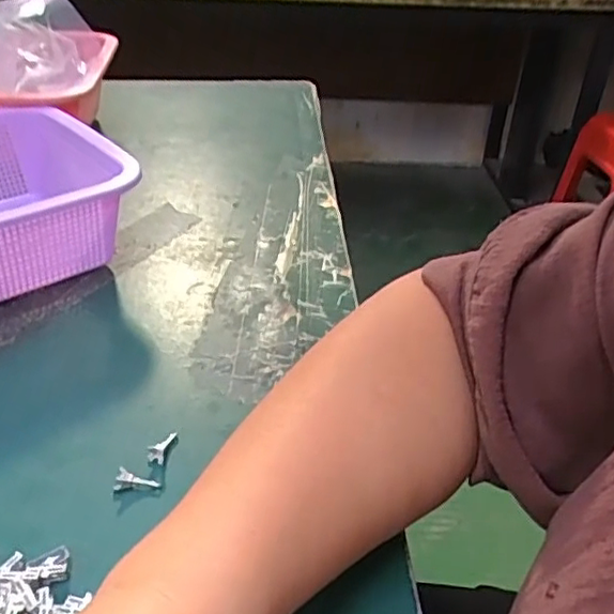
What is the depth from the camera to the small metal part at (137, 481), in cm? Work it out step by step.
Edge pixels: (118, 472), (161, 488)
Real span across the view ≈ 2.2 cm
Span in the image = √((161 − 118)² + (488 − 472)²) = 46 px
Focal length ≈ 660 px
Distance from the camera = focal length × real span ÷ span in the image = 660 × 2.2 ÷ 46 = 31.6 cm
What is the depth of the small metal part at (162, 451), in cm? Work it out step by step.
Edge pixels: (176, 432), (158, 465)
Real span across the view ≈ 1.9 cm
Span in the image = √((176 − 158)² + (465 − 432)²) = 38 px
Distance from the camera = focal length × real span ÷ span in the image = 660 × 1.9 ÷ 38 = 33.0 cm
